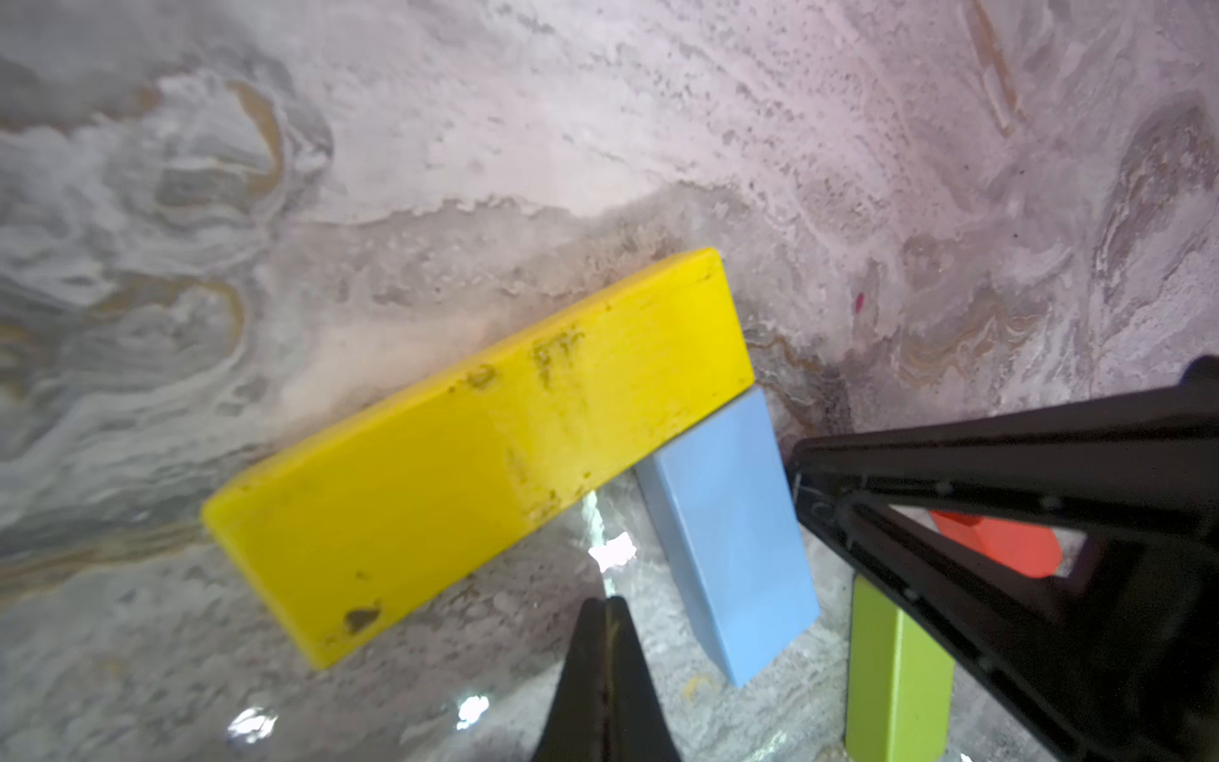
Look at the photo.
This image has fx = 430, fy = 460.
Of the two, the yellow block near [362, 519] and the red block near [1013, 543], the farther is the red block.
